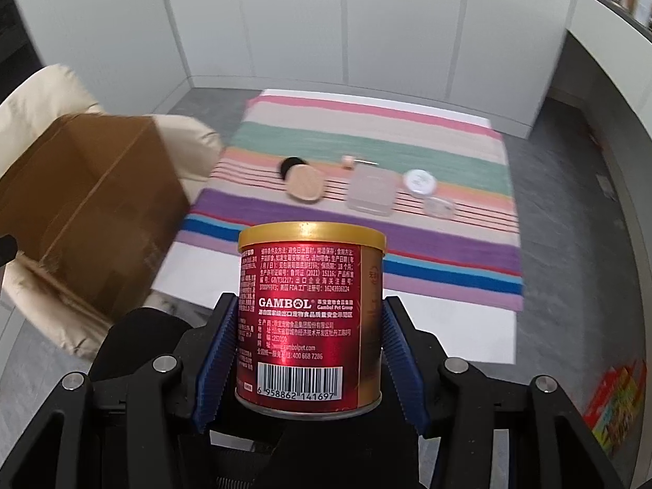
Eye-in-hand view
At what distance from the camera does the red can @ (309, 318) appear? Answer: about 92 mm
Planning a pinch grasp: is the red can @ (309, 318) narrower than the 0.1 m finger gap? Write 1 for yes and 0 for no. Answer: 1
